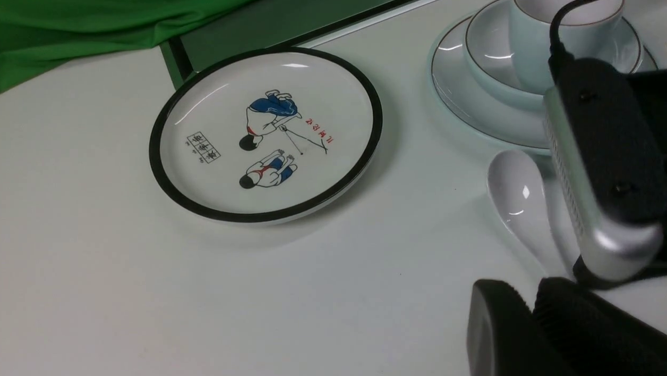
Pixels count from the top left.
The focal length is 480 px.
How far away does the spot at (x=116, y=63) sit from the point where this was shot? Answer in a sentence. In this image, the depth of the spot at (x=116, y=63) is roughly 19.4 in.
I want to know how far the spot at (x=68, y=148) is from the camera. Answer in a sentence. The spot at (x=68, y=148) has a depth from the camera of 16.9 in.
Give the depth of the spot at (x=237, y=124) relative to the camera. Answer in a sentence. From where the picture was taken, the spot at (x=237, y=124) is about 16.3 in away.
is the spot at (x=595, y=213) more distant from the lens than the spot at (x=69, y=339) No
depth of the spot at (x=387, y=208)
Answer in a sentence. The distance from the camera to the spot at (x=387, y=208) is 14.0 in.
